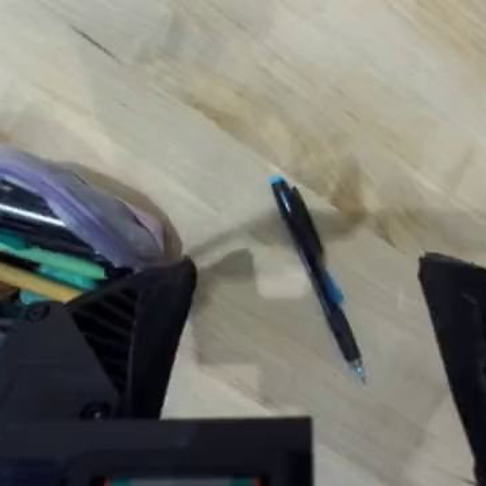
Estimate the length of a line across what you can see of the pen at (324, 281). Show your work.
Actual span ≈ 14.1 cm
Edges: (279, 177), (364, 372)
Apparent span = √((364 − 279)² + (372 − 177)²) = 213 px
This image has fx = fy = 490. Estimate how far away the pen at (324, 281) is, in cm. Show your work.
Depth = focal length × actual span ÷ apparent span = 490 × 14.1 ÷ 213 = 32.4 cm
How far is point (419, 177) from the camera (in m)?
0.332
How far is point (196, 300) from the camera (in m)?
0.322
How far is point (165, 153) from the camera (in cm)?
31.9
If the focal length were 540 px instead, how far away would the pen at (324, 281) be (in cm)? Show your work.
Depth = focal length × actual span ÷ apparent span = 540 × 14.1 ÷ 213 = 35.7 cm
